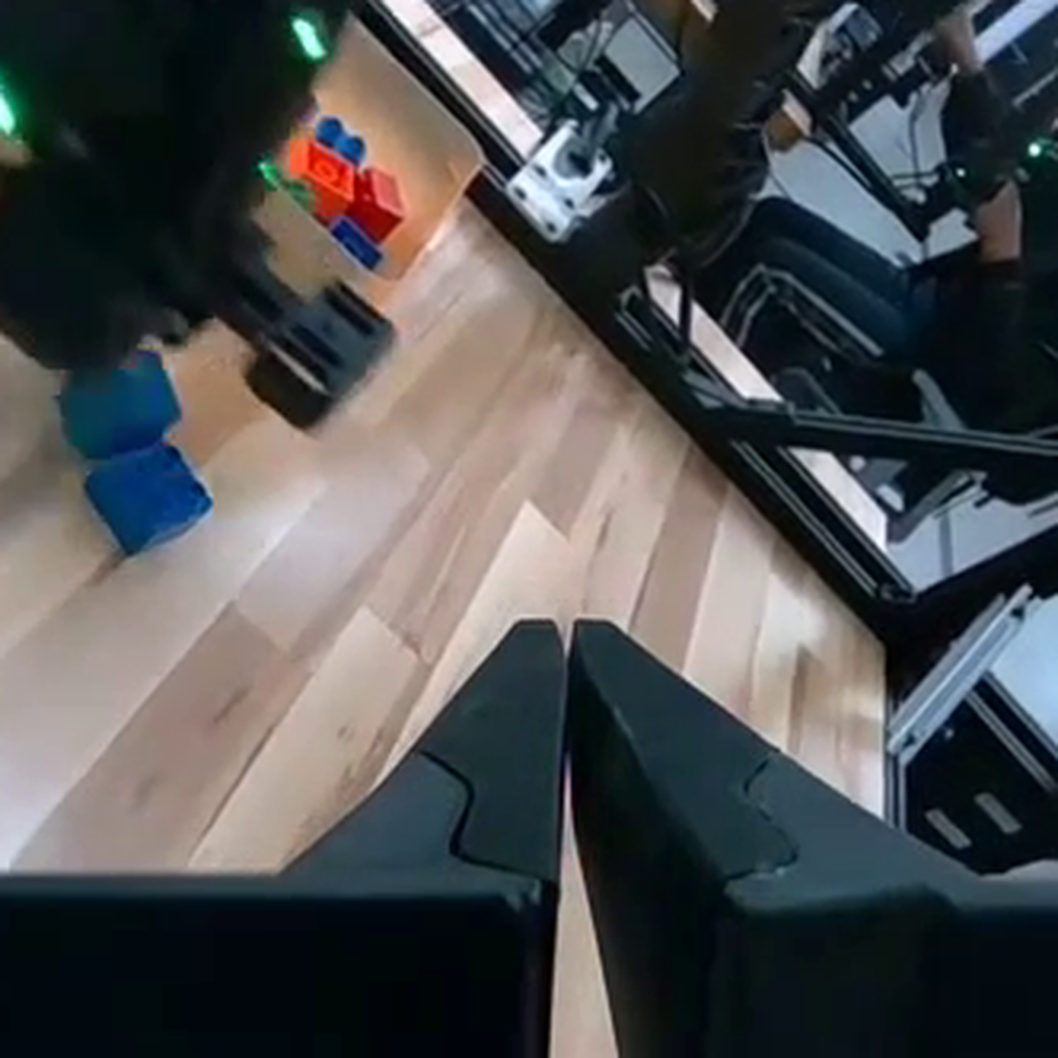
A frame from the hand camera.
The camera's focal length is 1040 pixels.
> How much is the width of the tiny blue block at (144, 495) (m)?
It's about 0.036 m across.
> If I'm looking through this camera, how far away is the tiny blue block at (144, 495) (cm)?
It's 36.7 cm away.
